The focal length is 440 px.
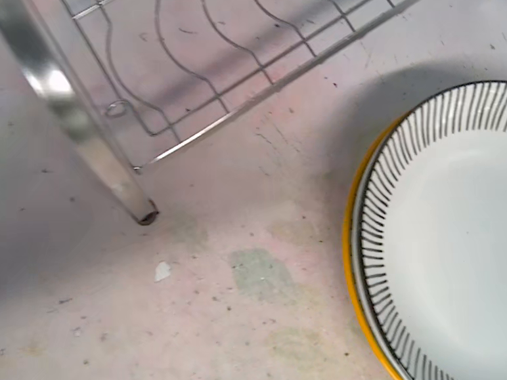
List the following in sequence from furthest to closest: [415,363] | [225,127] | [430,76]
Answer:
[430,76] → [225,127] → [415,363]

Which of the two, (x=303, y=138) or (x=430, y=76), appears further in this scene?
(x=430, y=76)

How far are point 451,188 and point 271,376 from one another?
169mm

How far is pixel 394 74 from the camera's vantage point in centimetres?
33.0

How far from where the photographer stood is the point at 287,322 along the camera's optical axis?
11.19 inches

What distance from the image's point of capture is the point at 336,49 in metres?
0.33

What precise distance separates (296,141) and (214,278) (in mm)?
105

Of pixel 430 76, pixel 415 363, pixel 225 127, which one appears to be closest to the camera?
pixel 415 363

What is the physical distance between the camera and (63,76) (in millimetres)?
162

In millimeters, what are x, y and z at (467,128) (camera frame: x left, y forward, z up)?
(-142, 289, 38)

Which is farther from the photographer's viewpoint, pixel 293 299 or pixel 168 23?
pixel 168 23

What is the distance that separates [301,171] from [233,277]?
0.08 metres

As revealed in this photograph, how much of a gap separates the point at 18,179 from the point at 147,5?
0.14 meters

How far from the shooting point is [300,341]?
282 millimetres

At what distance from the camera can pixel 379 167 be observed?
0.27 metres

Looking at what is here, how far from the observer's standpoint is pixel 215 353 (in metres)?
0.28

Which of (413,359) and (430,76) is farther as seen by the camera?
(430,76)

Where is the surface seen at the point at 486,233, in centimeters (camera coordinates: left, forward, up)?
(-16.4, 30.6, -2.9)

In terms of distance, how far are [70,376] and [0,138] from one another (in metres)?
0.15

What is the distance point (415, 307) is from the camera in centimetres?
29.0

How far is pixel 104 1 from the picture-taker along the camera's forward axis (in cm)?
31.5

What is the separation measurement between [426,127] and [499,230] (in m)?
0.09

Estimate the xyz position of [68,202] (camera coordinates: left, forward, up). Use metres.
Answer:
(0.118, 0.287, -0.008)
